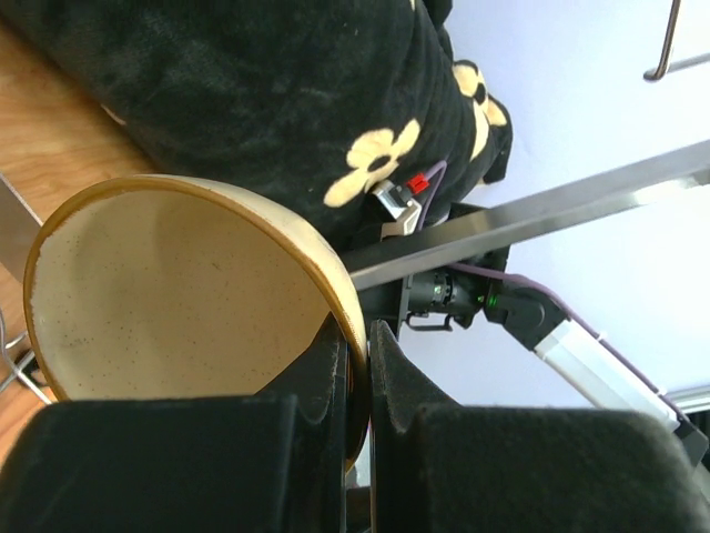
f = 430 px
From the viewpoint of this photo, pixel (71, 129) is 311 mm away.
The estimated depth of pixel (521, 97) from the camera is 645 mm.
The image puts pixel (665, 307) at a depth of 772 mm.
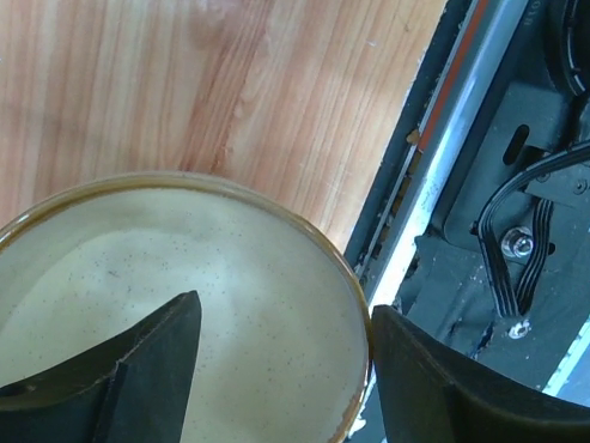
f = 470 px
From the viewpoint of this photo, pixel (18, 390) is 69 mm away.
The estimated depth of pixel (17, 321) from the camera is 117 mm.
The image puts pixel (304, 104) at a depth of 167 mm.
